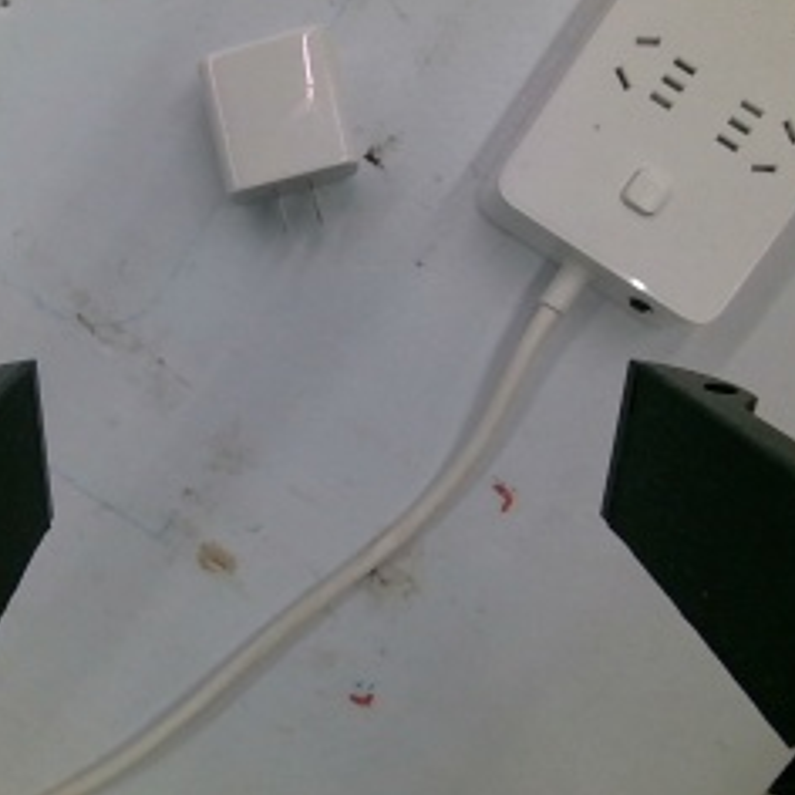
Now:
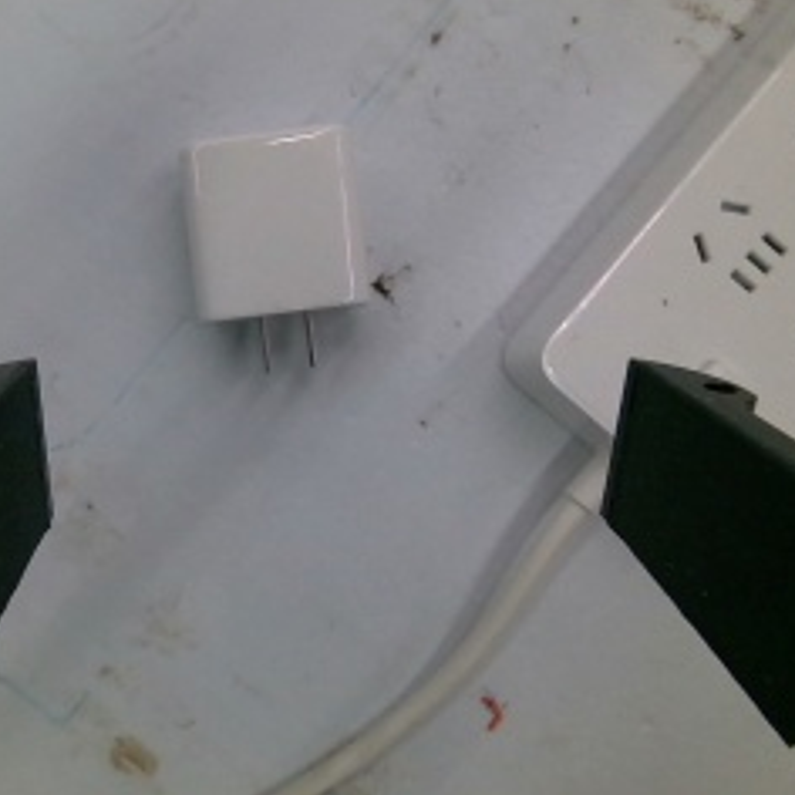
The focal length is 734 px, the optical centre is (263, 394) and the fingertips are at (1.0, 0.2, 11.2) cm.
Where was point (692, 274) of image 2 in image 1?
[617, 101]
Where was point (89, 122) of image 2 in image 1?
[128, 59]
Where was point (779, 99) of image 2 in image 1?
out of view
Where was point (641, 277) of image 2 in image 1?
[575, 109]
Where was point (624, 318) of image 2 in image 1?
[565, 144]
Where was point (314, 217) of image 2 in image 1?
[307, 99]
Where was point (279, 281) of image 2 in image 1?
[285, 154]
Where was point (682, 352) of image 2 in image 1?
[617, 169]
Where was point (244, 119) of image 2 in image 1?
[247, 36]
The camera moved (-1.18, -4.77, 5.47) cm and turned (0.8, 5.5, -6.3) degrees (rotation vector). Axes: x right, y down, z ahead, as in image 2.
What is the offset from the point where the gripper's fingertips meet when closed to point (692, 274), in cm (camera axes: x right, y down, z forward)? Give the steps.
In image 1: (617, 101)
Lens distortion: small
Without the rotation = (617, 101) rotated by (-0.8, -5.5, 6.3) degrees = (560, 160)
Disparity in x = 560 - 692 = -132 px
Pixels from centre = 560 - 263 = 297 px
Depth = (focal length * move right - pixels from centre * move ahead) / disparity = (734 * (-1.18) - 297 * 5.47) / (-132) = (-866.12 - 1624.59) / (-132) = -2490.71 / (-132) = 18.9 cm
Right of the camera = (x - centre x) * depth / focal length = (692 - 263) * 18.9 / 734 = 11.0 cm
Down from the camera = (y - centre y) * depth / focal length = (274 - 394) * 18.9 / 734 = -3.1 cm
Offset = (right, down, depth) - fingertips = (11.0, -3.1, 18.9) - (1.0, 0.2, 11.2) = (10.0, -3.3, 7.7) cm
Between the fingers? no
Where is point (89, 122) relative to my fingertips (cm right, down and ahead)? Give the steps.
In image 1: (128, 59)
Lens distortion: small
Without the rotation = (128, 59) rotated by (-0.8, -5.5, 6.3) degrees = (93, 48)
Disparity in y = 48 - 122 = -74 px
Pixels from centre = 48 - 394 = -346 px
Depth = (focal length * move down - pixels from centre * move ahead) / disparity = (734 * (-4.77) - (-346) * 5.47) / (-74) = (-3501.18 - (-1892.62)) / (-74) = -1608.56 / (-74) = 21.7 cm
Right of the camera = (x - centre x) * depth / focal length = (89 - 263) * 21.7 / 734 = -5.1 cm
Down from the camera = (y - centre y) * depth / focal length = (122 - 394) * 21.7 / 734 = -8.0 cm
Offset = (right, down, depth) - fingertips = (-5.1, -8.0, 21.7) - (1.0, 0.2, 11.2) = (-6.1, -8.2, 10.5) cm
Between the fingers? no
